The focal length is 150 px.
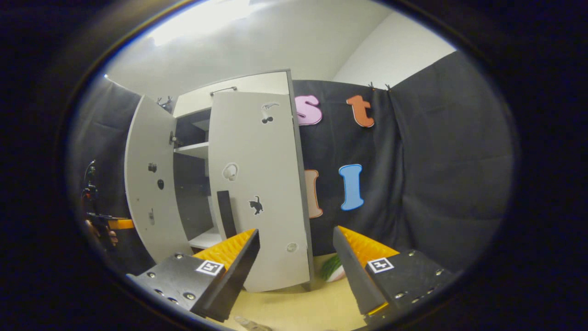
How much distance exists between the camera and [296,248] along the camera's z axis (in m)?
0.414

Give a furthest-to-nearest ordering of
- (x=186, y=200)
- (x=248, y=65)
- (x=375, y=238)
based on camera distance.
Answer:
(x=248, y=65), (x=375, y=238), (x=186, y=200)

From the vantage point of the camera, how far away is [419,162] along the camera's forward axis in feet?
2.340

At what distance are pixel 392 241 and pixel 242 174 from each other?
121.4cm

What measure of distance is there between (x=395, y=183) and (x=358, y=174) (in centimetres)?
32.1

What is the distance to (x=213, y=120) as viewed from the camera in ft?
1.229

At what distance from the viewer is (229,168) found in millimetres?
388

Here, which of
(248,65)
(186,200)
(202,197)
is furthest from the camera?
(248,65)

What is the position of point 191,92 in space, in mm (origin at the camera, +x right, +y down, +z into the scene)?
(-463, -390, 454)

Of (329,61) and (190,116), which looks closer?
(190,116)

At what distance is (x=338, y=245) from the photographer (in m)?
0.127

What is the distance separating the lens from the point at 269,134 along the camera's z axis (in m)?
0.427

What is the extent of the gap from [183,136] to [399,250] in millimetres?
1631

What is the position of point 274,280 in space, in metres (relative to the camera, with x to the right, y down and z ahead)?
(-0.075, 0.461, 0.390)

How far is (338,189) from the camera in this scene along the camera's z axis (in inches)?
32.85

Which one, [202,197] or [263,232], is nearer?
[263,232]

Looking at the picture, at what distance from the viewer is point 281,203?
422mm

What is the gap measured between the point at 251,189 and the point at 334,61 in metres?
2.537

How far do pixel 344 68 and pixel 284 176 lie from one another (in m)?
2.366

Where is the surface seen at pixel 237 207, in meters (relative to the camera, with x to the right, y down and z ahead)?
(-0.165, 0.123, 0.386)

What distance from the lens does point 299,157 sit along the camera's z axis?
1.461 feet

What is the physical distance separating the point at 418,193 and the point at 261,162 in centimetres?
98.4
